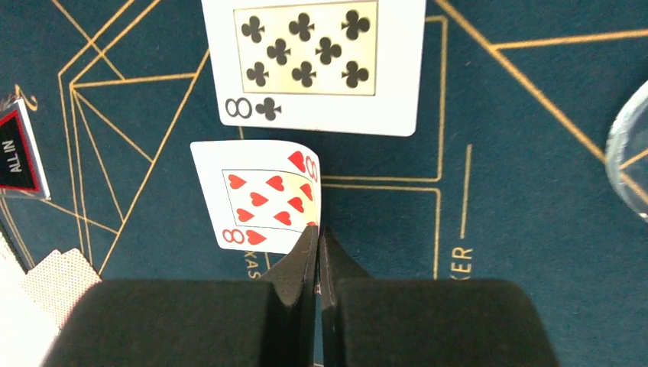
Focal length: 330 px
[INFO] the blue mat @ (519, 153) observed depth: 118 mm
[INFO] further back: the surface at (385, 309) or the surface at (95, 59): the surface at (95, 59)
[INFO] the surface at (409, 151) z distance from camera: 131 mm
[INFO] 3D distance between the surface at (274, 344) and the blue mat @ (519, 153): 114 mm
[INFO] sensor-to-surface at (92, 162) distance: 196 mm
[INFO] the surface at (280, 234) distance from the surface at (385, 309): 140 mm
